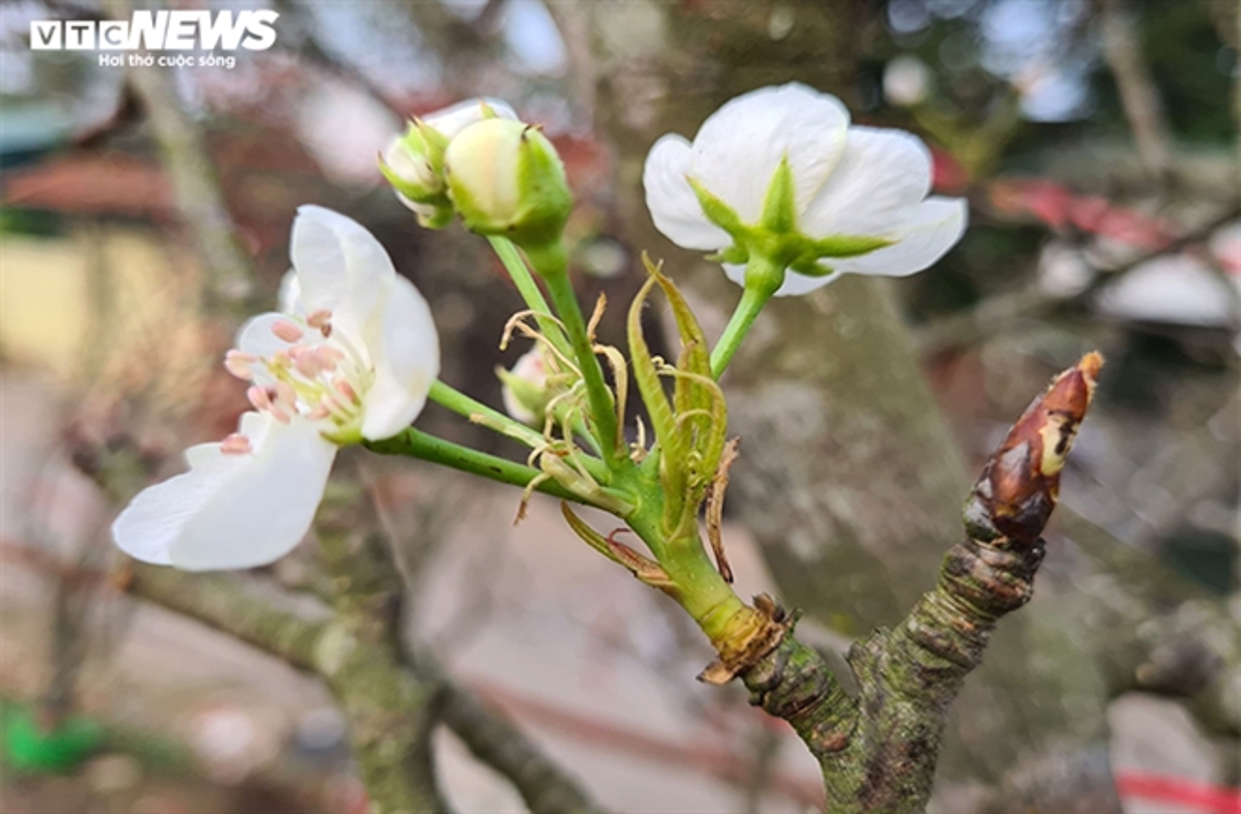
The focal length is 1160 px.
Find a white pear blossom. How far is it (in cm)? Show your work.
Pixel: (298, 407)
Edge pixels: (185, 568), (392, 264)
Span in the image = √((392 - 185)² + (568 - 264)²) = 368 px
Real span ≈ 3.4 cm
Depth = focal length × real span / span in the image = 1160 × 3.4 / 368 = 10.7 cm
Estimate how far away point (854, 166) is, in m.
0.12
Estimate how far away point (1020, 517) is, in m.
0.09
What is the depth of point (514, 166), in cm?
9.7
